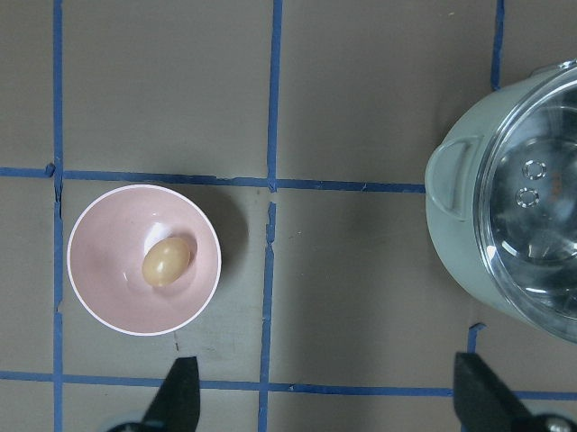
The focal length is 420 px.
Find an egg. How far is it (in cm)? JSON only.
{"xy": [165, 263], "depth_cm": 43.7}
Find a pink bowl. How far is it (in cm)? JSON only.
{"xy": [114, 233], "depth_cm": 45.3}
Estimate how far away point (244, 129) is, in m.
0.464
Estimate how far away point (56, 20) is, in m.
0.452
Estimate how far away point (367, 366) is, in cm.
48.6
